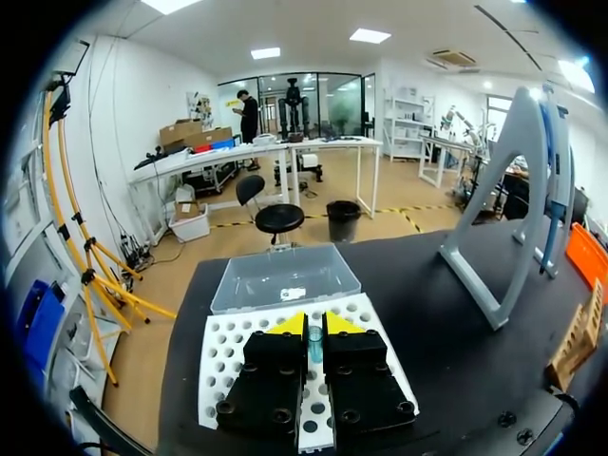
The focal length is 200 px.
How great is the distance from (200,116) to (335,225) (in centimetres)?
379.8

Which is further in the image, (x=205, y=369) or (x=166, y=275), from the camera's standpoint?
(x=166, y=275)

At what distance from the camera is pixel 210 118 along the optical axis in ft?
11.65

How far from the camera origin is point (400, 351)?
0.543 feet

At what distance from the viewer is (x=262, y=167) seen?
367.3cm

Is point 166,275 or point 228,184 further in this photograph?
point 228,184

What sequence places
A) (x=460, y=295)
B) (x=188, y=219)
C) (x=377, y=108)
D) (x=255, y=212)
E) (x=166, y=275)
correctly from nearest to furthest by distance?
(x=460, y=295)
(x=166, y=275)
(x=188, y=219)
(x=255, y=212)
(x=377, y=108)

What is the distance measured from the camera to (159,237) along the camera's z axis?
1.72 meters

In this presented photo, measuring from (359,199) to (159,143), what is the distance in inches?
110.19

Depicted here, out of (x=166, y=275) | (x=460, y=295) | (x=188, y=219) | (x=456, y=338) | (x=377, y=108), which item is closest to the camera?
(x=456, y=338)

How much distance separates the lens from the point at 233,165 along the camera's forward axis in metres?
3.14

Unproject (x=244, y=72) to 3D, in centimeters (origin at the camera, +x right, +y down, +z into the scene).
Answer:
(-184.6, -437.9, 375.1)

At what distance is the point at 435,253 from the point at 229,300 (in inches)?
11.98

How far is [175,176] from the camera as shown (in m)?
2.21

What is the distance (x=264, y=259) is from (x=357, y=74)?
617.2 cm

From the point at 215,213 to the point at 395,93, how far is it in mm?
4337

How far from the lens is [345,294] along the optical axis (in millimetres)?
155

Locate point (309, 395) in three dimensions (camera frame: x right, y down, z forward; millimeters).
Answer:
(-3, 91, 90)

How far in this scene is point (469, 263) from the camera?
0.845 feet

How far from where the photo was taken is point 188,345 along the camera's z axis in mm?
169

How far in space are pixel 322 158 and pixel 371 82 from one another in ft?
8.83

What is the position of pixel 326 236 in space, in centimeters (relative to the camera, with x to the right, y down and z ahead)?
(10.2, -1.7, 172.0)
